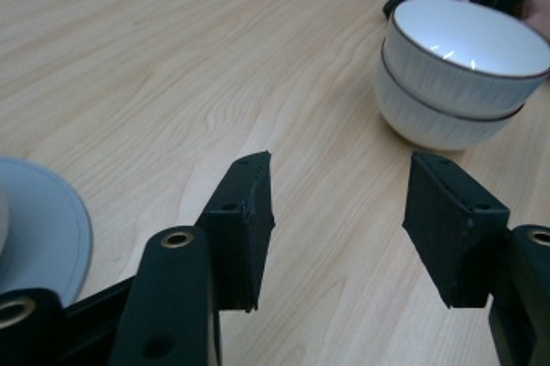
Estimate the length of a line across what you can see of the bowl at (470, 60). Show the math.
Physical size ≈ 10.3 cm
Edge pixels: (388, 30), (537, 86)
Size in the image = √((537 − 388)² + (86 − 30)²) = 159 px
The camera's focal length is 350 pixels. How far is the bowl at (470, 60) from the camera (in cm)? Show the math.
Depth = focal length × physical size ÷ size in the image = 350 × 10.3 ÷ 159 = 22.7 cm
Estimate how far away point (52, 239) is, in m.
0.210
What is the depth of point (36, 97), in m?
0.269
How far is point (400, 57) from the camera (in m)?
0.234
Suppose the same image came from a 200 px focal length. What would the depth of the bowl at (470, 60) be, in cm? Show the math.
Depth = focal length × physical size ÷ size in the image = 200 × 10.3 ÷ 159 = 13.0 cm
